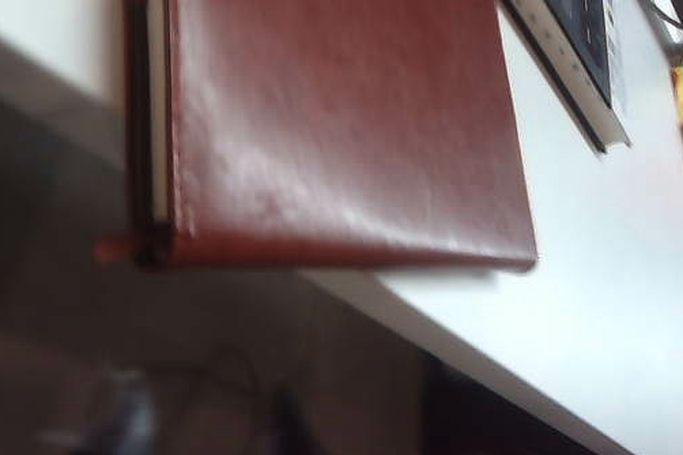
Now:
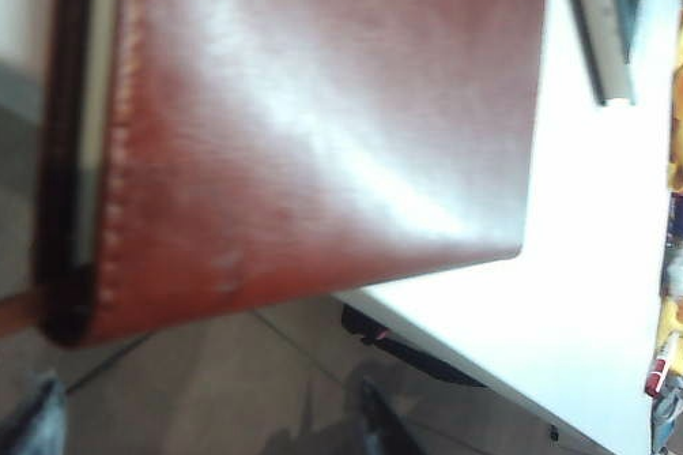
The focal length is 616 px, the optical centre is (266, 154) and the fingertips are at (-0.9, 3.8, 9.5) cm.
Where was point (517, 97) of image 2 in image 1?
[490, 125]
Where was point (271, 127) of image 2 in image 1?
[278, 135]
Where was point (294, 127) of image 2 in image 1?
[295, 137]
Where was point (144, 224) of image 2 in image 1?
[200, 185]
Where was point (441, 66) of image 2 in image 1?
[410, 96]
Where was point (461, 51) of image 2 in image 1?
[426, 87]
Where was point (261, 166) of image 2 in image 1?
[276, 161]
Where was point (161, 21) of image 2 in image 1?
[194, 66]
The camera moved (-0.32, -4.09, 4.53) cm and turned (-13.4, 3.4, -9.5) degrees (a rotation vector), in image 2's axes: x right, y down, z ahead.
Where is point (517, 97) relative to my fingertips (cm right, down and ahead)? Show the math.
Match in image 1: (490, 125)
Lens distortion: small
Without the rotation = (490, 125) rotated by (13.4, -3.4, 9.5) degrees = (470, 15)
Disparity in y = 15 - 97 = -82 px
Pixels from centre = 15 - 154 = -139 px
Depth = (focal length * move down - pixels from centre * move ahead) / disparity = (616 * (-4.09) - (-139) * 4.53) / (-82) = (-2519.44 - (-629.67)) / (-82) = -1889.77 / (-82) = 23.0 cm
Right of the camera = (x - centre x) * depth / focal length = (517 - 266) * 23.0 / 616 = 9.4 cm
Down from the camera = (y - centre y) * depth / focal length = (97 - 154) * 23.0 / 616 = -2.1 cm
From the fingertips = (right, down, depth) - fingertips = (9.4, -2.1, 23.0) - (-0.9, 3.8, 9.5) = (10.3, -5.9, 13.5) cm
Between the fingers? no
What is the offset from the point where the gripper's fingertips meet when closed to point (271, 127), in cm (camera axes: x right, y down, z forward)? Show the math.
Match in image 1: (278, 135)
Lens distortion: small
Without the rotation = (278, 135) rotated by (13.4, -3.4, 9.5) degrees = (257, -13)
Disparity in y = -13 - 127 = -140 px
Pixels from centre = -13 - 154 = -167 px
Depth = (focal length * move down - pixels from centre * move ahead) / disparity = (616 * (-4.09) - (-167) * 4.53) / (-140) = (-2519.44 - (-756.51)) / (-140) = -1762.93 / (-140) = 12.6 cm
Right of the camera = (x - centre x) * depth / focal length = (271 - 266) * 12.6 / 616 = 0.1 cm
Down from the camera = (y - centre y) * depth / focal length = (127 - 154) * 12.6 / 616 = -0.6 cm
From the fingertips = (right, down, depth) - fingertips = (0.1, -0.6, 12.6) - (-0.9, 3.8, 9.5) = (1.0, -4.4, 3.1) cm
Between the fingers? no
